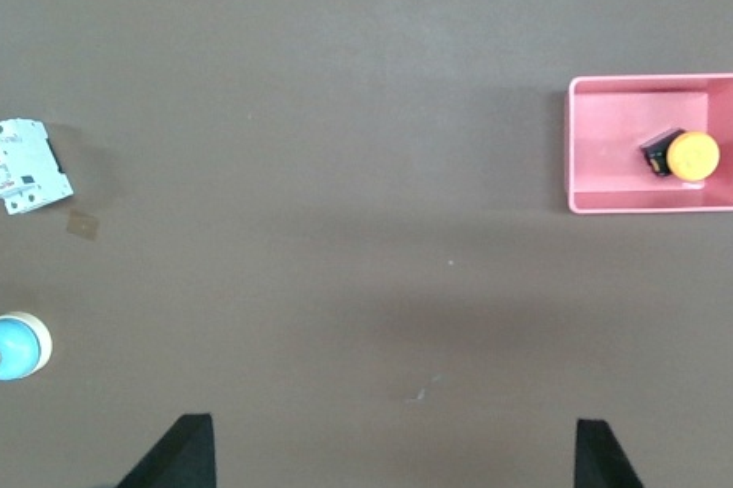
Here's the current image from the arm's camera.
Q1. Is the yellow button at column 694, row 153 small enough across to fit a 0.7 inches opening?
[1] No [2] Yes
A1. 1

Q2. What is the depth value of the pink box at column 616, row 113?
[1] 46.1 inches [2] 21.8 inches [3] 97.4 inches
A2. 2

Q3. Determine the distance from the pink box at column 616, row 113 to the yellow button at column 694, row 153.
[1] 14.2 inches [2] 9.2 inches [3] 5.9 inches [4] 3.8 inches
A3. 4

